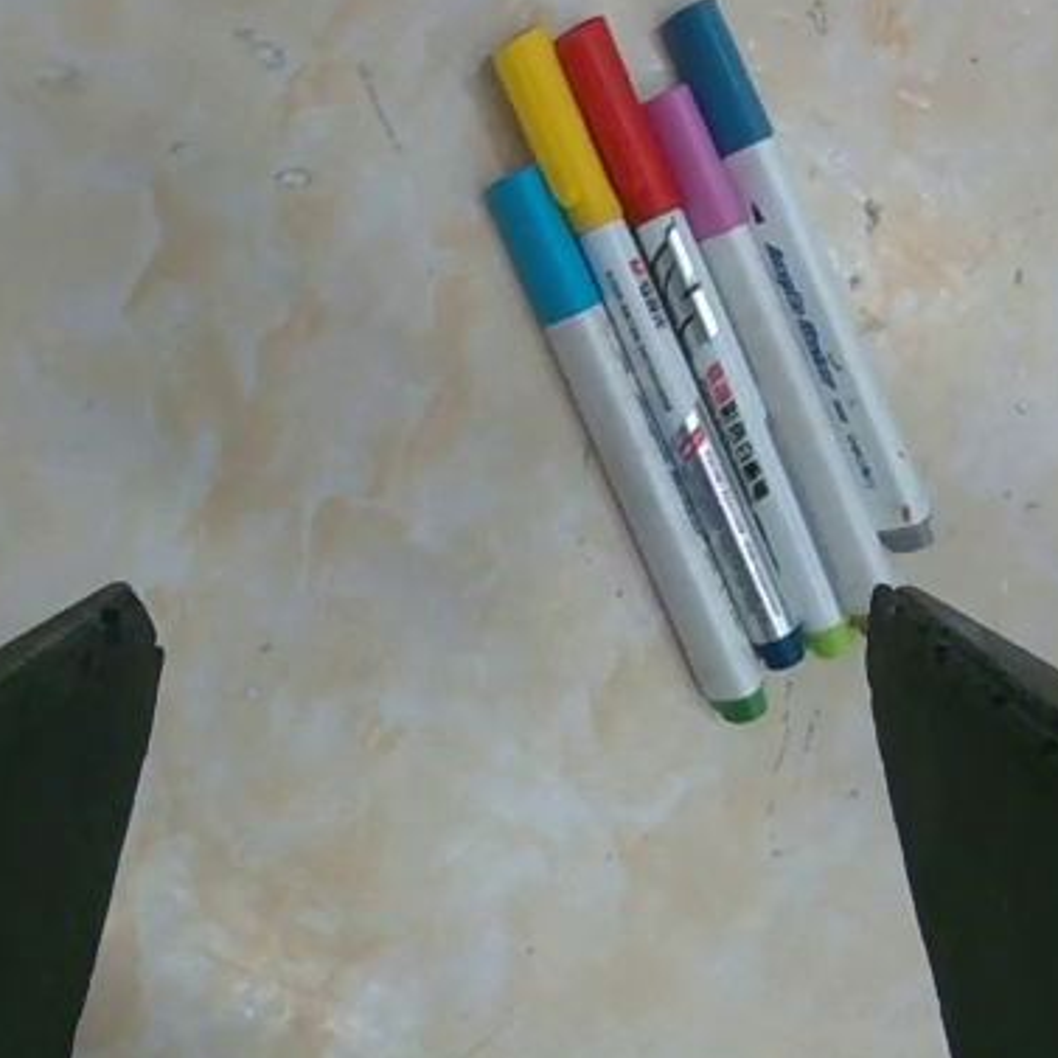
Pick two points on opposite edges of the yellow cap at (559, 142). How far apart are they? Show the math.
Actual size: about 3.9 cm
Edge pixels: (516, 37), (594, 226)
Size in pixels = sqrt((594 - 516)^2 + (226 - 37)^2) = 204 px
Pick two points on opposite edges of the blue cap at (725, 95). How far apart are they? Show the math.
Actual size: about 3.0 cm
Edge pixels: (682, 8), (750, 144)
Size in pixels = sqrt((750 - 682)^2 + (144 - 8)^2) = 152 px
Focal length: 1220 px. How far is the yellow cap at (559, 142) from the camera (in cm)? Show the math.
Distance from the camera = focal length * actual size / size in pixels = 1220 * 3.9 / 204 = 23.3 cm
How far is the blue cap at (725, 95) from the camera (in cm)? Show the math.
Distance from the camera = focal length * actual size / size in pixels = 1220 * 3.0 / 152 = 24.1 cm
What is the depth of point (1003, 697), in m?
0.11
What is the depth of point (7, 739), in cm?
10.6
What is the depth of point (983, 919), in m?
0.11
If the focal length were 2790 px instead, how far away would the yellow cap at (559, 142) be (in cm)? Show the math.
Distance from the camera = focal length * actual size / size in pixels = 2790 * 3.9 / 204 = 53.3 cm
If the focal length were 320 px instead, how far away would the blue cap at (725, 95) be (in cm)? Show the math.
Distance from the camera = focal length * actual size / size in pixels = 320 * 3.0 / 152 = 6.3 cm
